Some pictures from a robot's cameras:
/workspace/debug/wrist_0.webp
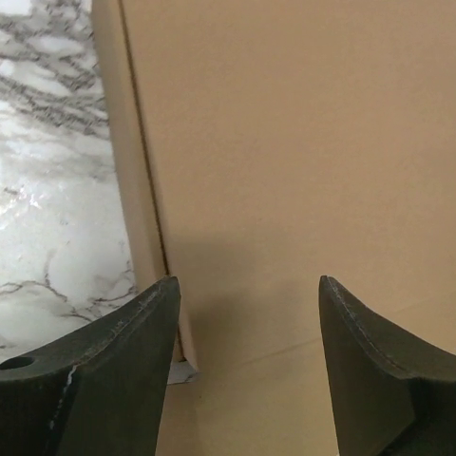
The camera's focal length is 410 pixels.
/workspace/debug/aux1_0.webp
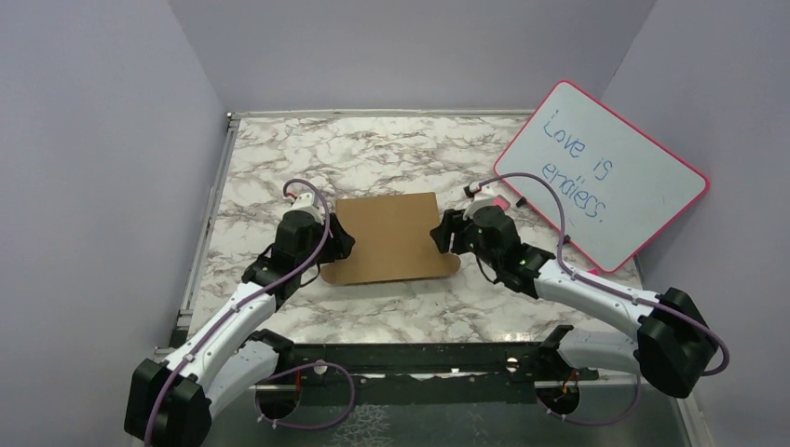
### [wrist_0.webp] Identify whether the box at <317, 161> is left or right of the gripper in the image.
Pretty sure it's right.

